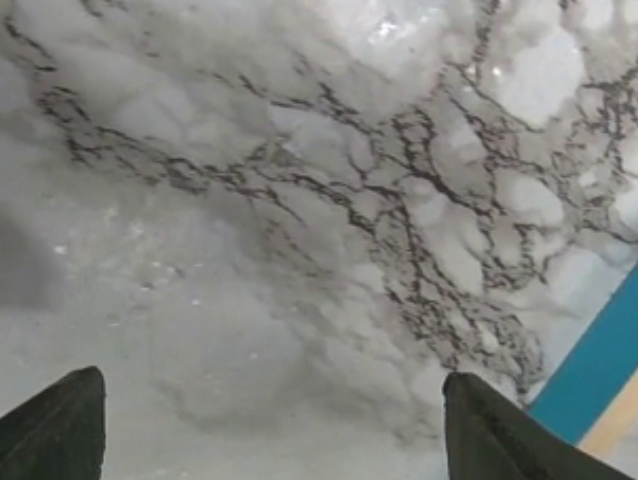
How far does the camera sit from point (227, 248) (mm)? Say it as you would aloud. One hundred seventy-one millimetres.
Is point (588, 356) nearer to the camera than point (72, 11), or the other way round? Point (72, 11).
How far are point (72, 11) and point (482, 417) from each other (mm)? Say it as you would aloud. Ninety-two millimetres.
